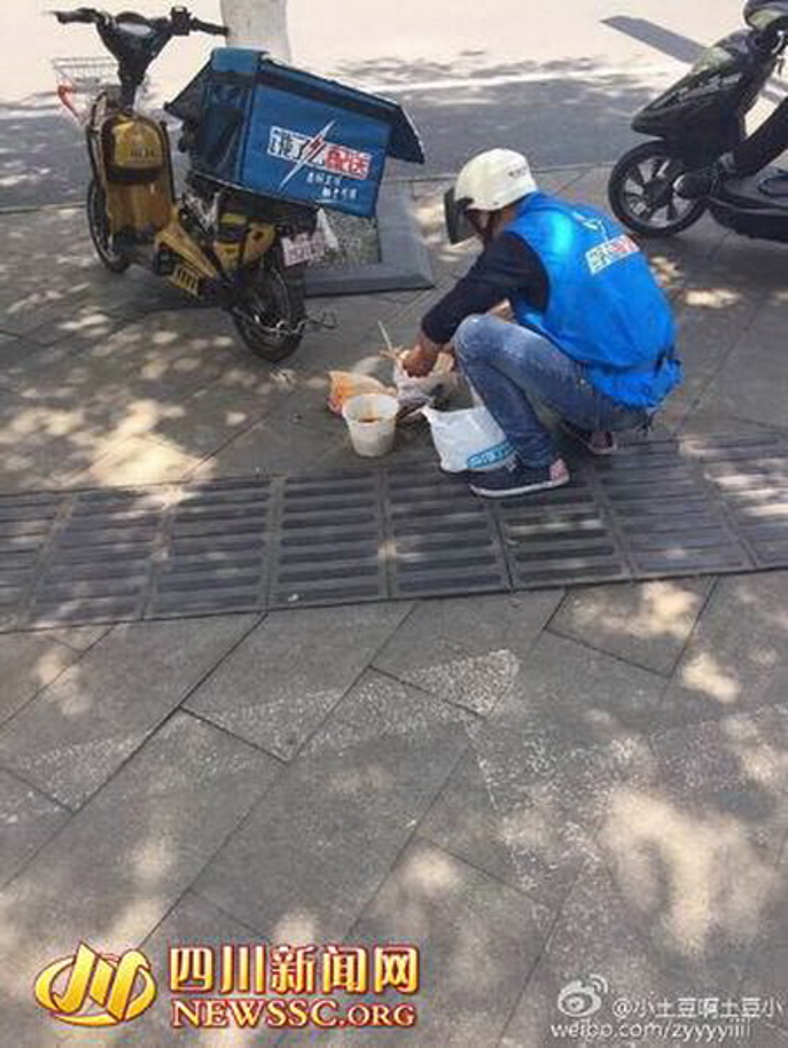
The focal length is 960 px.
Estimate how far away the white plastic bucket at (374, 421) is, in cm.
416.8
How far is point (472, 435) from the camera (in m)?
3.920
